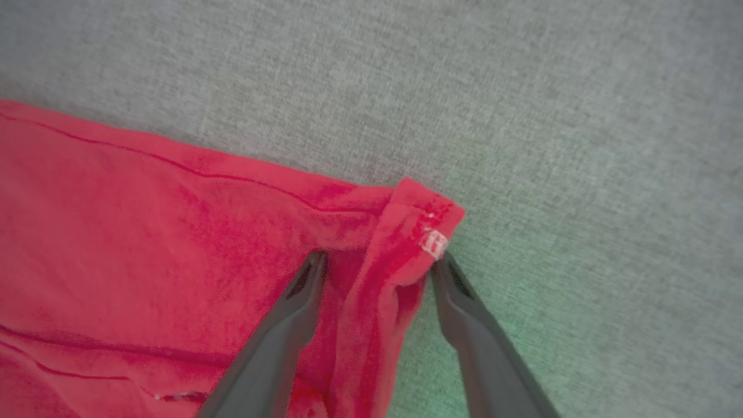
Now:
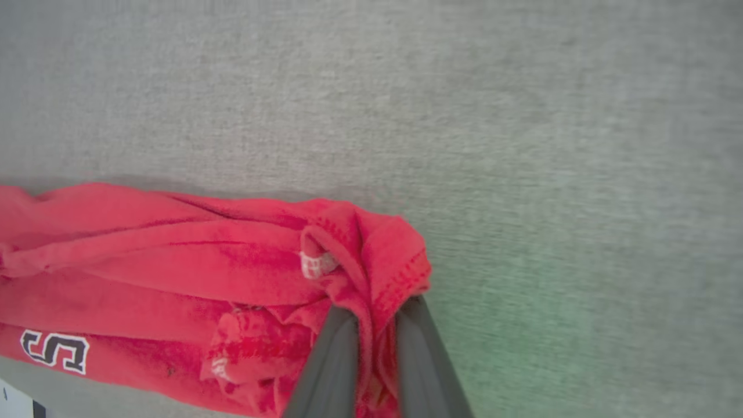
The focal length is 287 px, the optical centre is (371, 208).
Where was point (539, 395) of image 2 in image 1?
out of view
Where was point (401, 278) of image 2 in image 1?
moved
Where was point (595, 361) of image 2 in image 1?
out of view
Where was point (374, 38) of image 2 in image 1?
[576, 305]
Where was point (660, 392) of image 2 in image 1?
out of view
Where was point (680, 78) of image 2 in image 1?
out of view
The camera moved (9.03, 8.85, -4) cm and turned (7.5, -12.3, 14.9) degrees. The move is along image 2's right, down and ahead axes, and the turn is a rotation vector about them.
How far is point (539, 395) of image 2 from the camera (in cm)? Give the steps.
In image 1: out of view, so can't triangulate
Depth ≈ 10.2 cm
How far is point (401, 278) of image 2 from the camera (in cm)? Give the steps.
In image 1: it moved, so can't triangulate
Depth ≈ 7.5 cm
